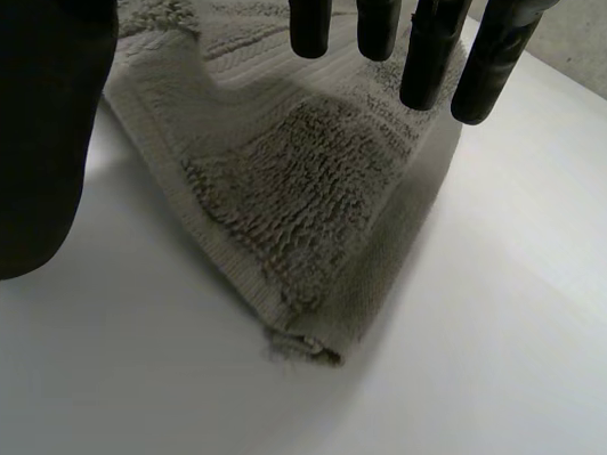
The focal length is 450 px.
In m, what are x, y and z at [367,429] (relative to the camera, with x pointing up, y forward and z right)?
(-0.074, 0.167, 0.024)

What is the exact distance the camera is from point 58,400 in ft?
0.45

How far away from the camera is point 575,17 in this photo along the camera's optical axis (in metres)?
0.57

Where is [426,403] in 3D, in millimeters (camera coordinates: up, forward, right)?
(-69, 180, 48)

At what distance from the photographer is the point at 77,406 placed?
0.457ft

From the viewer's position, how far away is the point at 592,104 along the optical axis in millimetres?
533

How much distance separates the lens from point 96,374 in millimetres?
146

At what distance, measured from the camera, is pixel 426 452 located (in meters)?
0.17

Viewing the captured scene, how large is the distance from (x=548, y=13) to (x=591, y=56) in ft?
0.26

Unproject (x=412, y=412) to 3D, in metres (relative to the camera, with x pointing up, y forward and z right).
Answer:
(-0.071, 0.176, 0.042)

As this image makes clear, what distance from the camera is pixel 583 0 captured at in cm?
56.0

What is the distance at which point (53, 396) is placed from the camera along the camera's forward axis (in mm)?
138

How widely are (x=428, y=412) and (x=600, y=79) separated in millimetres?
598

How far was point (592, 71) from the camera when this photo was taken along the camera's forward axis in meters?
0.59
